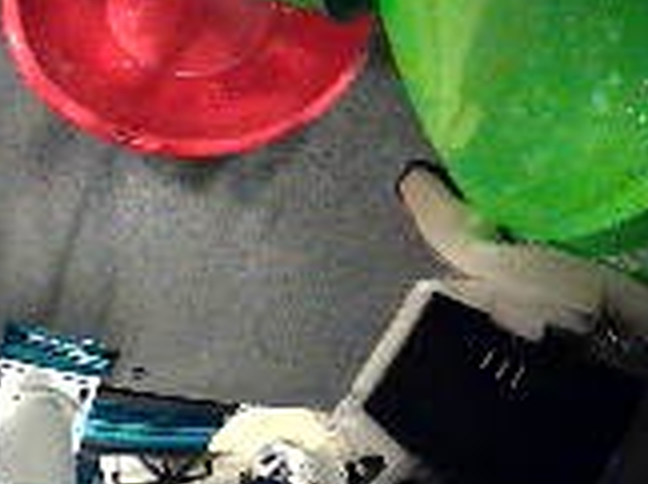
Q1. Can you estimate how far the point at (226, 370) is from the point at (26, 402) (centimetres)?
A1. about 24.4 centimeters

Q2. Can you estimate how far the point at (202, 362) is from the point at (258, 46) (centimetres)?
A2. about 22.5 centimeters

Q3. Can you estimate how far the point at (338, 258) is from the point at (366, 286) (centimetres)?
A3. about 4.8 centimeters

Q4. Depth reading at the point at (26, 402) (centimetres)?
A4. about 20.4 centimeters

